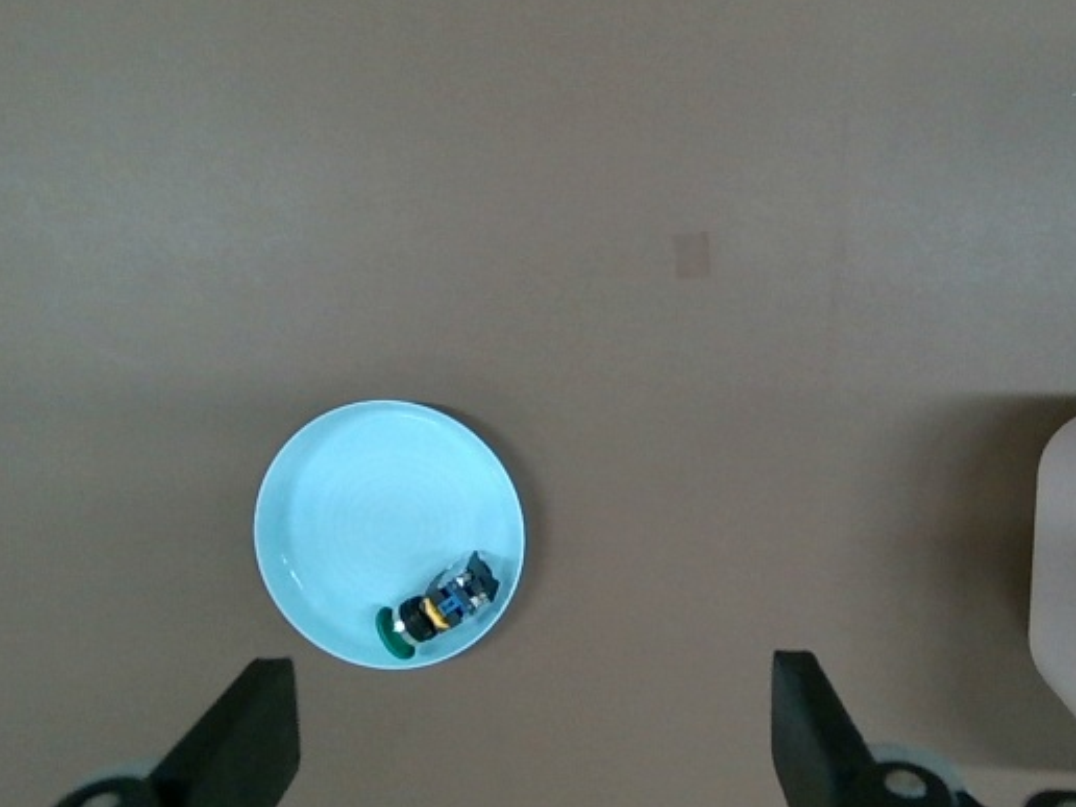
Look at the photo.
In this image, the depth of the light blue plate is roughly 55.5 centimetres.
The span of the light blue plate from edge to edge is 18.3 centimetres.
